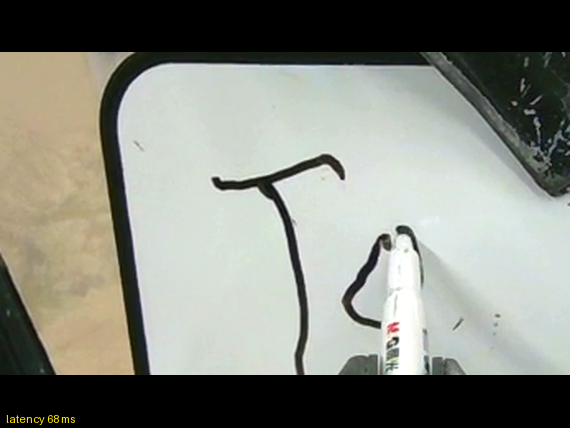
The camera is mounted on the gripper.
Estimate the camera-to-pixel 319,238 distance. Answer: 7.2 inches.
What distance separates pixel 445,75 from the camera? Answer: 6.0 inches.
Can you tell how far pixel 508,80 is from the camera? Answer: 6.0 inches.
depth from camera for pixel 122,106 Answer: 7.7 inches.
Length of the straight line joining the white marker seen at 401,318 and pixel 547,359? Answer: 2.0 inches.
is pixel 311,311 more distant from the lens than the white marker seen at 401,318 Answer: Yes.
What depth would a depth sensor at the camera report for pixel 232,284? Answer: 7.7 inches.
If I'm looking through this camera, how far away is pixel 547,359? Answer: 6.7 inches.
